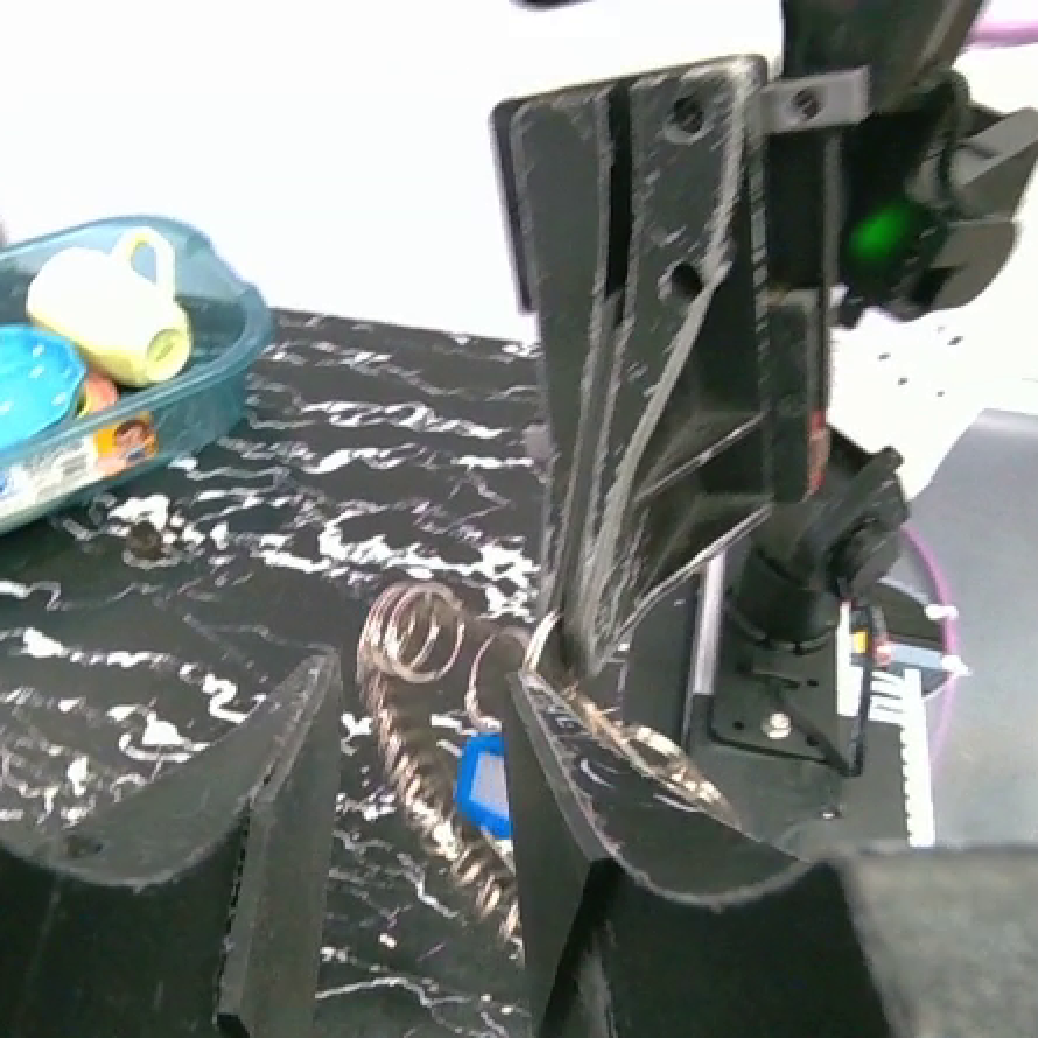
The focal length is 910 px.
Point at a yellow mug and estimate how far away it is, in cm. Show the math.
Location: (89, 297)
Edge pixels: (54, 332), (173, 298)
Span in pixels = sqrt((173 - 54)**2 + (332 - 298)**2) = 124 px
Actual span ~ 9.5 cm
Distance = focal length * actual span / span in pixels = 910 * 9.5 / 124 = 69.7 cm
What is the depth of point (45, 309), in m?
0.703
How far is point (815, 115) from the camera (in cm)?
18.5
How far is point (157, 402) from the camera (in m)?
0.601
